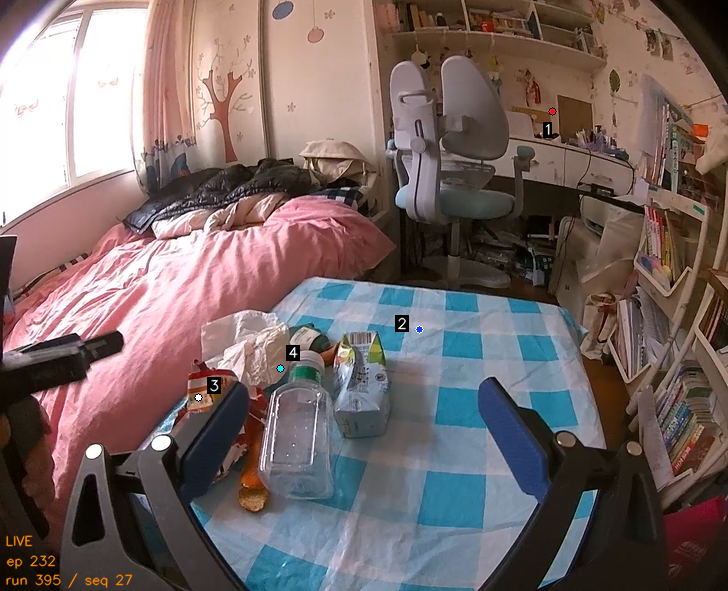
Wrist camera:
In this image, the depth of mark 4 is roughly 30.1 cm.
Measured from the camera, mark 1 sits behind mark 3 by 84.7 cm.
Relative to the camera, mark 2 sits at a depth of 40.6 cm.
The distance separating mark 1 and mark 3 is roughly 201.0 cm.
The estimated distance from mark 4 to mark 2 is 20.8 cm.
